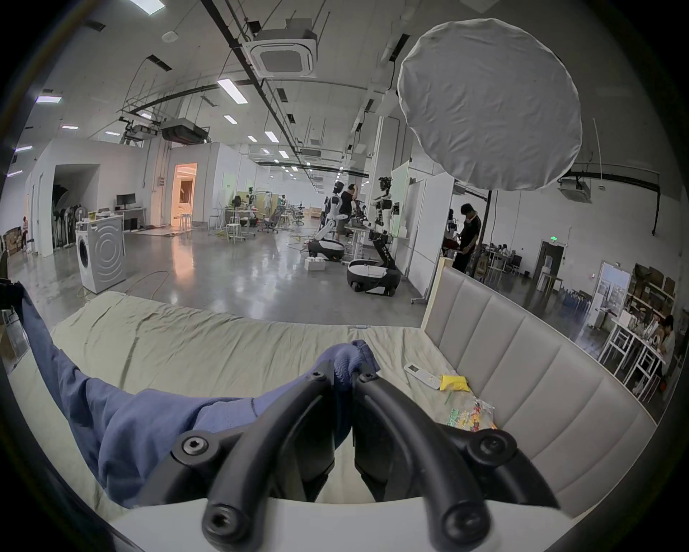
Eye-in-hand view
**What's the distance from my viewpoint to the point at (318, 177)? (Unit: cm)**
Approx. 655.6 cm

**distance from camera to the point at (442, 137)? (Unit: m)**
Approx. 0.737 m

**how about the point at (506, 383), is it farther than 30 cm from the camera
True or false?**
True

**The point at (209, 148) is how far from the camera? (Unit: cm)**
Approx. 494.6 cm

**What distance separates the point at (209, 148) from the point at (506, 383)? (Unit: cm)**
Approx. 814.5 cm

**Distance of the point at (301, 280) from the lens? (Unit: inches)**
Approx. 112.6 in

